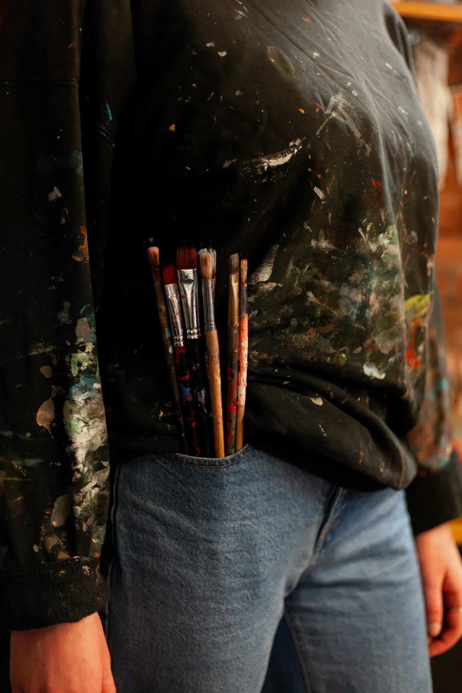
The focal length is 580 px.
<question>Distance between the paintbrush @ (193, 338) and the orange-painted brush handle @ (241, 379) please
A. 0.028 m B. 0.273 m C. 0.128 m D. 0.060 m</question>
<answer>D. 0.060 m</answer>
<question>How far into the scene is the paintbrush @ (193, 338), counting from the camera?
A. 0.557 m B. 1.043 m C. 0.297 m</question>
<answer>A. 0.557 m</answer>
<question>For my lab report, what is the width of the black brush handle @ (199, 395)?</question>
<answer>0.012 m</answer>
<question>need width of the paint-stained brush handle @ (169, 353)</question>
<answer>0.007 m</answer>
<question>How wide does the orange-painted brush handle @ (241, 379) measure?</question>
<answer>0.008 m</answer>
